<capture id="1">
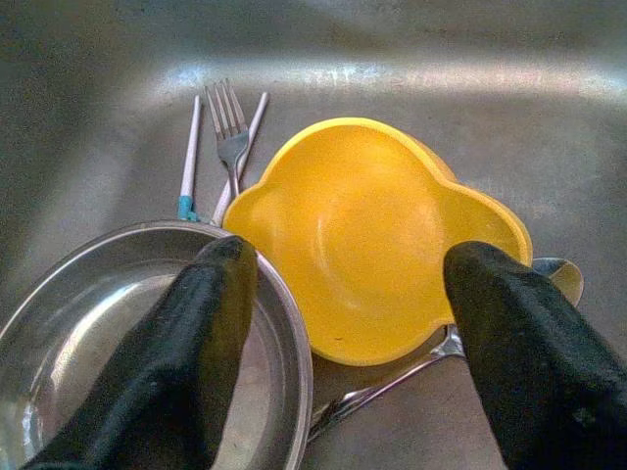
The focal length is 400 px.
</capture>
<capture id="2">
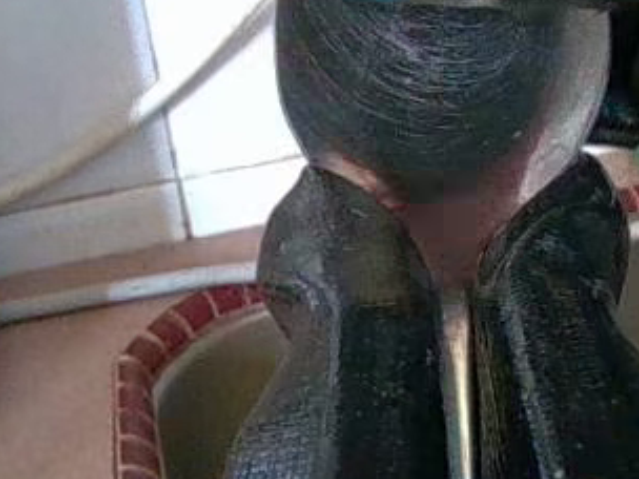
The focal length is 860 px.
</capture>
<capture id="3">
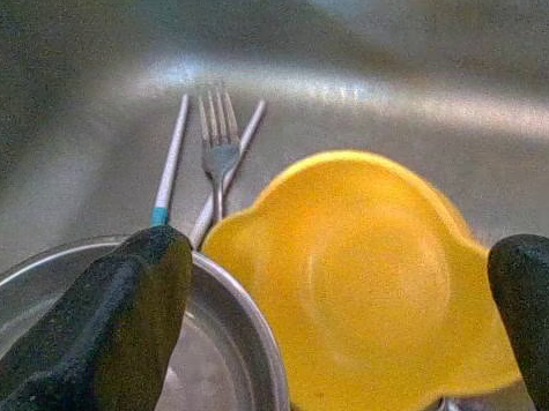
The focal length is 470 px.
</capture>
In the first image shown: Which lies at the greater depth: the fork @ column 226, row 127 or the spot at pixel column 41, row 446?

The fork @ column 226, row 127.

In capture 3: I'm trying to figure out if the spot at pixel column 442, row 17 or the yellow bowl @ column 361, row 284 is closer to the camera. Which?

The yellow bowl @ column 361, row 284.

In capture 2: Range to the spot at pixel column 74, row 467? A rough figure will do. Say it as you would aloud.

Thirty centimetres.

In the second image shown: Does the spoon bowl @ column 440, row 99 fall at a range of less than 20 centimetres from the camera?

Yes.

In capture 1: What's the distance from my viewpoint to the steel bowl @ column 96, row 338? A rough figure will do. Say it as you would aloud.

Twenty centimetres.

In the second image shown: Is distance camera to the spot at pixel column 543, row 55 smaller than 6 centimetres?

No.

